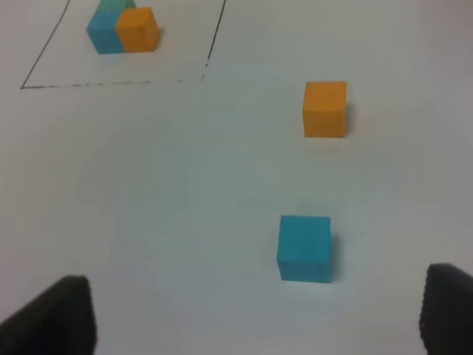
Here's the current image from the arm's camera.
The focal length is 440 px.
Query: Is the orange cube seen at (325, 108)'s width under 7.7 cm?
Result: yes
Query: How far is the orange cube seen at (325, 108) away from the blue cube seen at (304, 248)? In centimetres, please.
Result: 15.1 cm
